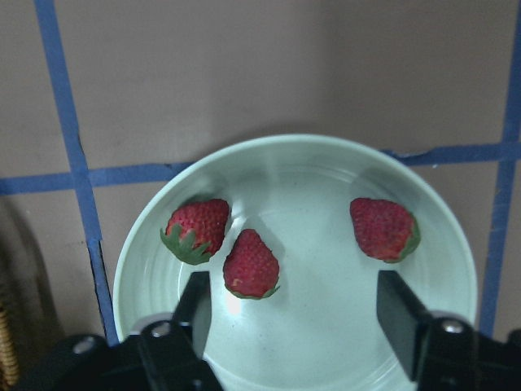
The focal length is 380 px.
Looking at this frame, how far are the fingertips from the plate located at (312, 337), in cm?
Answer: 9.2
